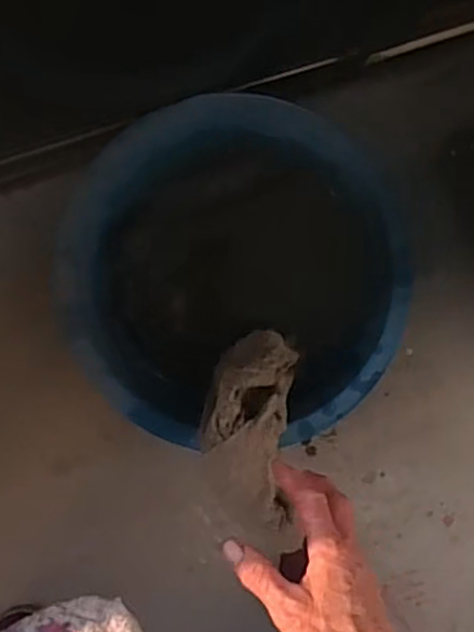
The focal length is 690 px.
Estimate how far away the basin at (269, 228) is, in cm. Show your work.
Endpoints: (56, 277), (413, 277)
Real size ≈ 41.4 cm
Size in pixels = 413 − 56 = 357 px
Distance = focal length × real size ÷ size in pixels = 690 × 41.4 ÷ 357 = 80.0 cm
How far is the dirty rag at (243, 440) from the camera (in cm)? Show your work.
Endpoints: (270, 329), (259, 521)
Real size ≈ 18.9 cm
Size in pixels = √((270 − 259)² + (521 − 329)²) = 192 px
Distance = focal length × real size ÷ size in pixels = 690 × 18.9 ÷ 192 = 67.9 cm
